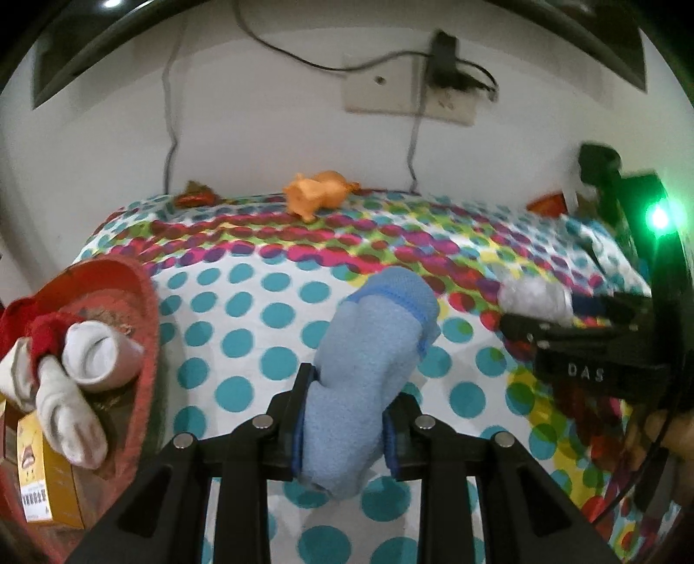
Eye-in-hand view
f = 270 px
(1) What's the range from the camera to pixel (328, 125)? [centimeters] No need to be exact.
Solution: 29 centimeters
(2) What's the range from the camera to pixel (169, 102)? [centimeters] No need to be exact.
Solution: 24 centimeters
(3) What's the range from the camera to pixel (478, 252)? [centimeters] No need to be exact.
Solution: 25 centimeters
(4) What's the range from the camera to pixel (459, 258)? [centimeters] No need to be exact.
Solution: 24 centimeters
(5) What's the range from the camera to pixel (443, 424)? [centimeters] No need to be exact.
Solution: 7 centimeters
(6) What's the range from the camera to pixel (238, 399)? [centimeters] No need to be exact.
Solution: 14 centimeters
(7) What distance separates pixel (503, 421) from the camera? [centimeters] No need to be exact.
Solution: 13 centimeters
